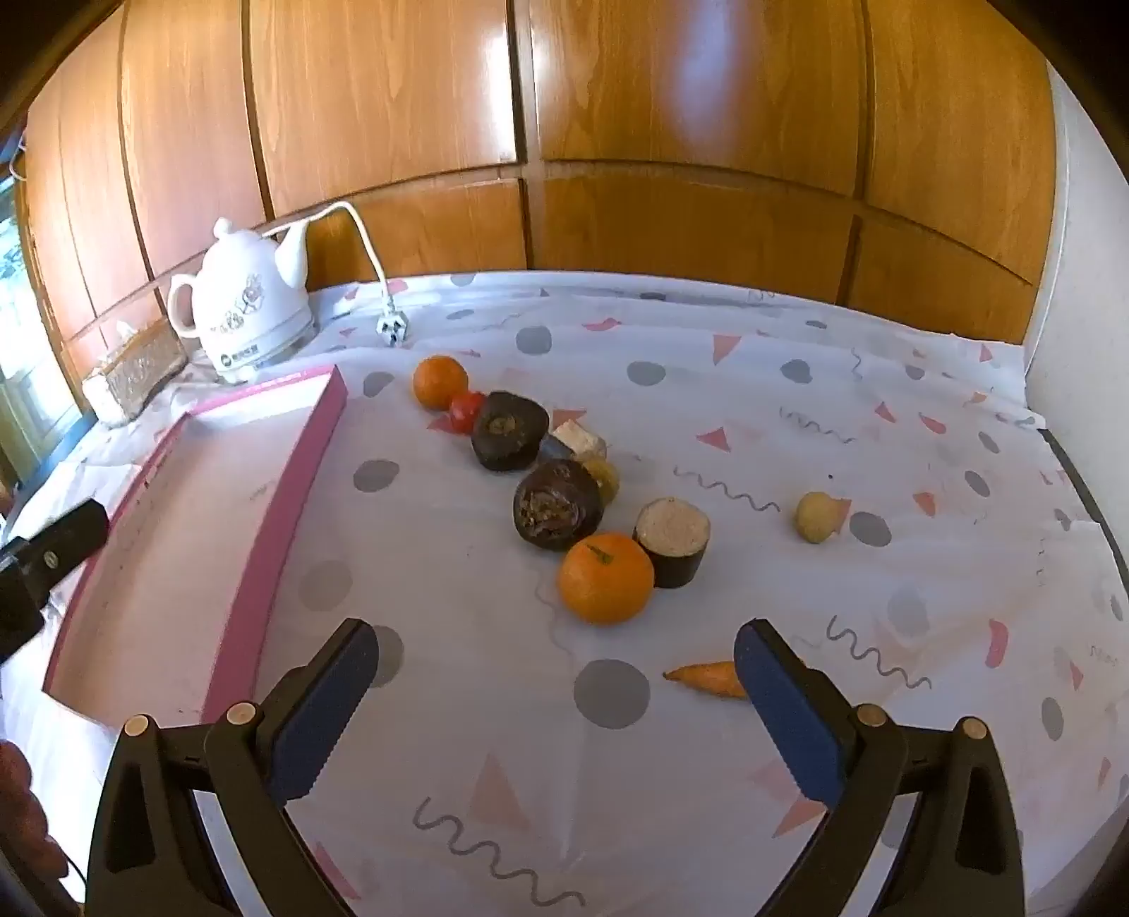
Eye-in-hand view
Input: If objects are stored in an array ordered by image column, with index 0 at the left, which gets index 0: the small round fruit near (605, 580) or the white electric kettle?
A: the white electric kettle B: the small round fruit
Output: A
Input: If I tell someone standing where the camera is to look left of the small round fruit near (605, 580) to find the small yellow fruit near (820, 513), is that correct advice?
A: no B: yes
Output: A
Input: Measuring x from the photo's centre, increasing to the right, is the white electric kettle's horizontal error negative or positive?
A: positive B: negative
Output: B
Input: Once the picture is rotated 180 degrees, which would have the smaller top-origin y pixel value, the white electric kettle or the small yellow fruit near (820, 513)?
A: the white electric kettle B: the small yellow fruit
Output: B
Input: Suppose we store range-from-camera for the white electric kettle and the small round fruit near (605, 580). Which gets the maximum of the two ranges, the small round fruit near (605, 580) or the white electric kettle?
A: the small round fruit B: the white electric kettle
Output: B
